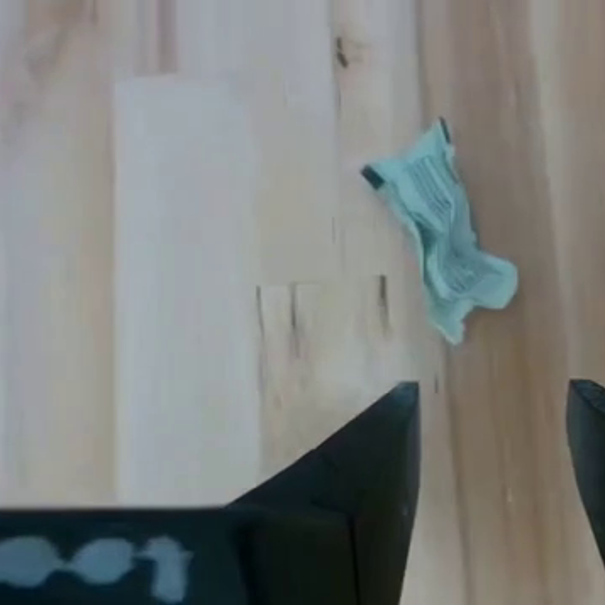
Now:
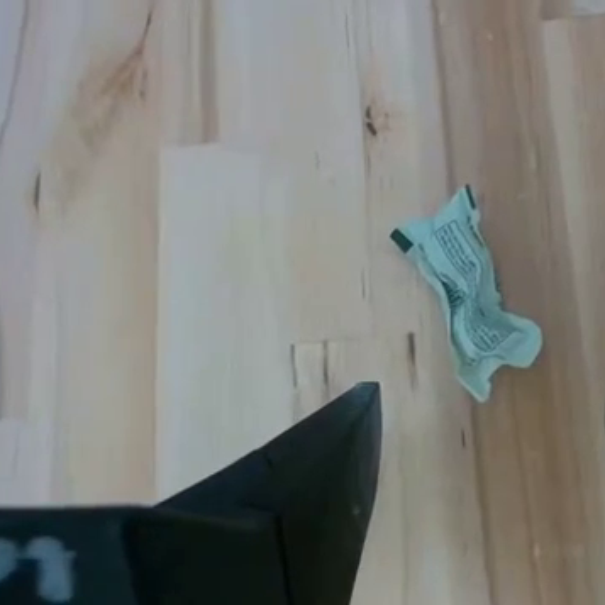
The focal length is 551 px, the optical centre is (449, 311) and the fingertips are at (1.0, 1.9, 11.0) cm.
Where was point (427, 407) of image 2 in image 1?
[400, 351]
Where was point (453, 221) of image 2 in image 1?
[427, 156]
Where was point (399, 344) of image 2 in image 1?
[370, 287]
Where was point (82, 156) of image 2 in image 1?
[29, 88]
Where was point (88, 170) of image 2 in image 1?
[37, 103]
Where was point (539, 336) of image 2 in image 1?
[515, 276]
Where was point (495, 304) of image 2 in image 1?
[470, 243]
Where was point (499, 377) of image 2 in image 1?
[472, 319]
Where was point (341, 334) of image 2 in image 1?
[309, 279]
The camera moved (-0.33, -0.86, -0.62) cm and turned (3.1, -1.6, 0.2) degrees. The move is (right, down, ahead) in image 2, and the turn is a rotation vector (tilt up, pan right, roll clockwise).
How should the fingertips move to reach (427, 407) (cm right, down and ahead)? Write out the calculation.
In image 1: (400, 351)
Lens distortion: small
Without the rotation = (400, 351) rotated by (-3.1, 1.6, -0.2) degrees = (415, 381)
Disparity in y = 381 - 407 = -26 px
Pixels from centre = 381 - 311 = 70 px
Depth = (focal length * move down - pixels from centre * move ahead) / disparity = (551 * (-0.86) - 70 * (-0.62)) / (-26) = (-473.86 - (-43.4)) / (-26) = -430.46 / (-26) = 16.6 cm
Right of the camera = (x - centre x) * depth / focal length = (427 - 449) * 16.6 / 551 = -0.7 cm
Down from the camera = (y - centre y) * depth / focal length = (407 - 311) * 16.6 / 551 = 2.9 cm
Offset = (right, down, depth) - fingertips = (-0.7, 2.9, 16.6) - (1.0, 1.9, 11.0) = (-1.7, 1.0, 5.6) cm
Between the fingers? no
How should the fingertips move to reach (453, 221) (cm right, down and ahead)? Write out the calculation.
In image 1: (427, 156)
Lens distortion: small
Without the rotation = (427, 156) rotated by (-3.1, 1.6, -0.2) degrees = (442, 188)
Disparity in y = 188 - 221 = -33 px
Pixels from centre = 188 - 311 = -123 px
Depth = (focal length * move down - pixels from centre * move ahead) / disparity = (551 * (-0.86) - (-123) * (-0.62)) / (-33) = (-473.86 - 76.26) / (-33) = -550.12 / (-33) = 16.7 cm
Right of the camera = (x - centre x) * depth / focal length = (453 - 449) * 16.7 / 551 = 0.1 cm
Down from the camera = (y - centre y) * depth / focal length = (221 - 311) * 16.7 / 551 = -2.7 cm
Offset = (right, down, depth) - fingertips = (0.1, -2.7, 16.7) - (1.0, 1.9, 11.0) = (-0.9, -4.6, 5.7) cm
Between the fingers? no
